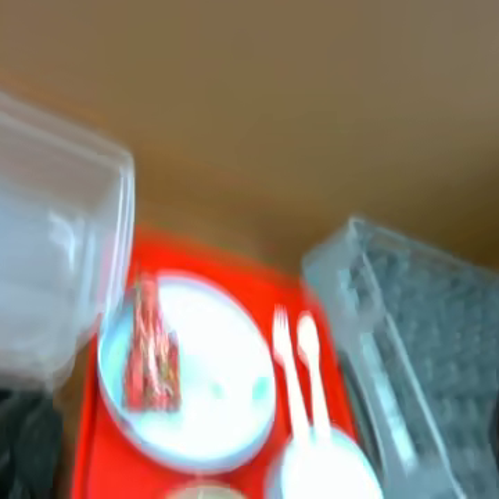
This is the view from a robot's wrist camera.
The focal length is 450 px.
### Would a rightward sideways sweep of the gripper, in the camera's view, be the direction that could clip the red snack wrapper?
No.

### Of two statements, 'the red snack wrapper is left of the centre' and 'the red snack wrapper is right of the centre', which is true, the first or the second?
The first.

### Pushing the red tray at <115, 473> rightward: does that bring it nearer the image centre?
Yes.

